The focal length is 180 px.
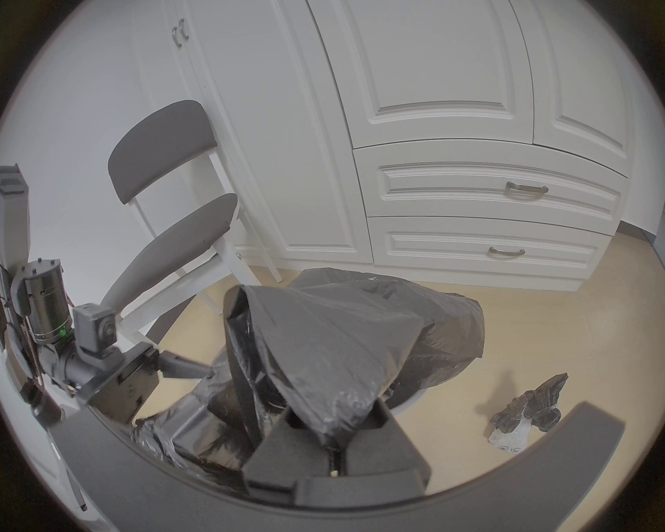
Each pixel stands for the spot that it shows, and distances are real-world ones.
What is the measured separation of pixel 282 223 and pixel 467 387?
73.7 centimetres

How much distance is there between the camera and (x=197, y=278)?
27.1cm

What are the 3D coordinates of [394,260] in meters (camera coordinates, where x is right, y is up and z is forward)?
(0.198, 0.018, 0.551)

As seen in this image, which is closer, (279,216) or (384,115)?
(384,115)

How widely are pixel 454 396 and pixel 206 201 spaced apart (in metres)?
1.11

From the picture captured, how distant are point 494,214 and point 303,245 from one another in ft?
1.96

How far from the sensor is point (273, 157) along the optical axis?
442mm

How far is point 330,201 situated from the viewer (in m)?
0.48

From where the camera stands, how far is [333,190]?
45.7 cm

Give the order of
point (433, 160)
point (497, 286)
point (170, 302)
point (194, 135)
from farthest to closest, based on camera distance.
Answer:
point (497, 286) → point (194, 135) → point (433, 160) → point (170, 302)

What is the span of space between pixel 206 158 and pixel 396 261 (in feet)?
2.47

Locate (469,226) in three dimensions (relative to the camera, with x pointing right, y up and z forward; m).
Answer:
(0.344, 0.099, 0.374)

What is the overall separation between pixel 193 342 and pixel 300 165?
0.85m

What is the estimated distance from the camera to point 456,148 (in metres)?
0.27

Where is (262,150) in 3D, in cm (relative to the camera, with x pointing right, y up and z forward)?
(-19.8, 32.7, 43.4)

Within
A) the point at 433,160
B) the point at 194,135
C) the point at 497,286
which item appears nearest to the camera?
the point at 433,160

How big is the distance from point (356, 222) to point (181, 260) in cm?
42.9

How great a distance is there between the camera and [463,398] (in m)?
0.30

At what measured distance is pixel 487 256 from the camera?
402 millimetres

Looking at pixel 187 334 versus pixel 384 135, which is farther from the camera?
pixel 187 334

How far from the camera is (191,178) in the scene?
1.981 feet

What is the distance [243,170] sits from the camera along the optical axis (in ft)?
1.66

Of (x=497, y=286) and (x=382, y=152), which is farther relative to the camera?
(x=497, y=286)
